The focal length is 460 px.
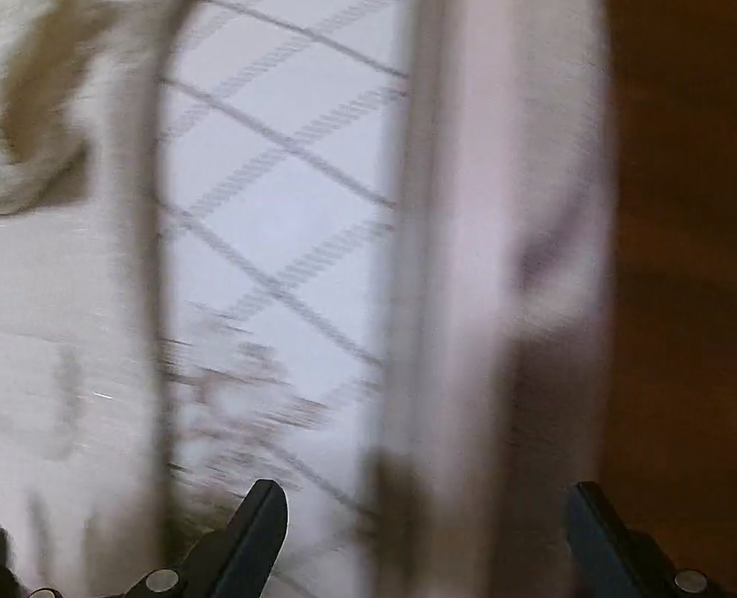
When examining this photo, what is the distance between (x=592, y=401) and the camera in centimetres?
16.2

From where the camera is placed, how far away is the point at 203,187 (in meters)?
0.19

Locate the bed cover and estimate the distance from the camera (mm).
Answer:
(295, 175), 179 mm

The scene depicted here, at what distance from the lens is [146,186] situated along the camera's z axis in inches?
7.71

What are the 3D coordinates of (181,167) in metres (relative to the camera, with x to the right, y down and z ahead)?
(-0.084, -0.061, 0.191)

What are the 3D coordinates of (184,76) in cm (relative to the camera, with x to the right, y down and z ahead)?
(-8.9, -10.9, 19.1)

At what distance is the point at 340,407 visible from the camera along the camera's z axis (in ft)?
0.58

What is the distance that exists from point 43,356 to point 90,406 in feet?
0.15

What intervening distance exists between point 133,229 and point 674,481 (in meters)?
0.27

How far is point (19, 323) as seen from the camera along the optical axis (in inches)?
8.38

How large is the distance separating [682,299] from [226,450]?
20.4 centimetres

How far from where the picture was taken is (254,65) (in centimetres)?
18.3

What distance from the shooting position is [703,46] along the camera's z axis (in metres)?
0.16

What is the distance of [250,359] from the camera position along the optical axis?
0.18m

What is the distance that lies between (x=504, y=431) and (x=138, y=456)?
0.17 metres
